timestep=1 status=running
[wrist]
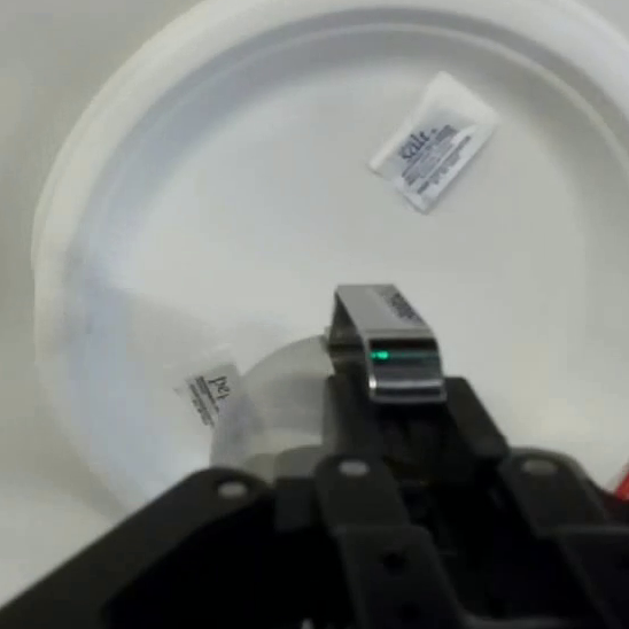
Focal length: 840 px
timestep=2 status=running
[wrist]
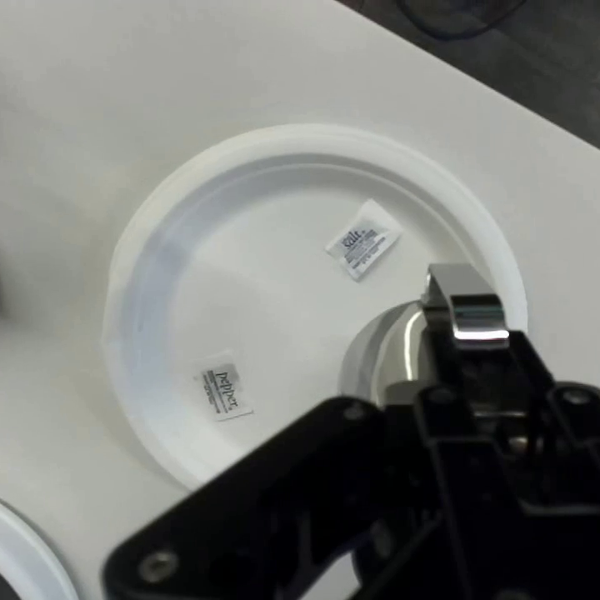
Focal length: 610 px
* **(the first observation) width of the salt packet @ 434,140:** 26 mm.
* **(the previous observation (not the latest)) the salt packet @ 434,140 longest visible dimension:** 38 mm.
